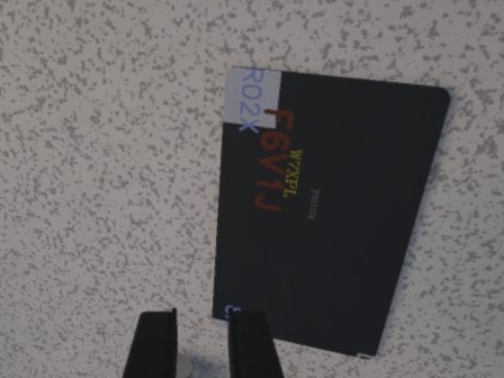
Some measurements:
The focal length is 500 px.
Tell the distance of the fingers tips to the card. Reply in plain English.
Approximately 0.049m.
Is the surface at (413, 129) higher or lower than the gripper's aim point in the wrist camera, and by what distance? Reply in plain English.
About 0.040m up.
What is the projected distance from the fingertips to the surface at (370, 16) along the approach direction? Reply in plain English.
Looks like 0.029m.
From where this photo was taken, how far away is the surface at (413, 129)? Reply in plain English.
Around 0.122m.
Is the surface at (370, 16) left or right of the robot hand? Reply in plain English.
Right, no doubt.
